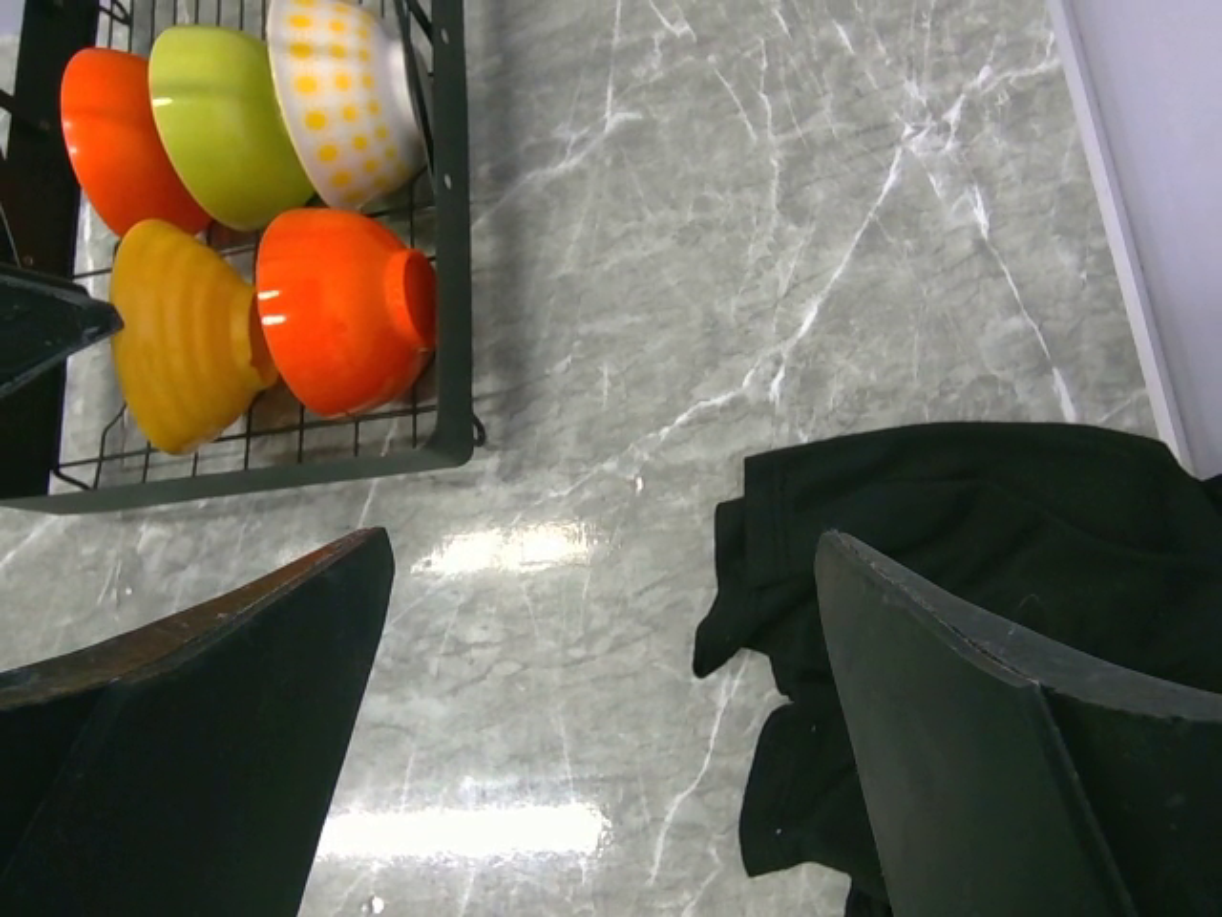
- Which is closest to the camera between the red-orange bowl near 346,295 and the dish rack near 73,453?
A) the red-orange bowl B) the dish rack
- A
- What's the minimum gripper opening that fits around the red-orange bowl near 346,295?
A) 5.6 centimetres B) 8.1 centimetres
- B
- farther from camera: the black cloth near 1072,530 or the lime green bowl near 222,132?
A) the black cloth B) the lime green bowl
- B
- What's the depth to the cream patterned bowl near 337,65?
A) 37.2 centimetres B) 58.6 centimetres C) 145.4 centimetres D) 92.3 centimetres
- A
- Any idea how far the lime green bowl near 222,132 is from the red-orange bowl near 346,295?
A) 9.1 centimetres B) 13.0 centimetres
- B
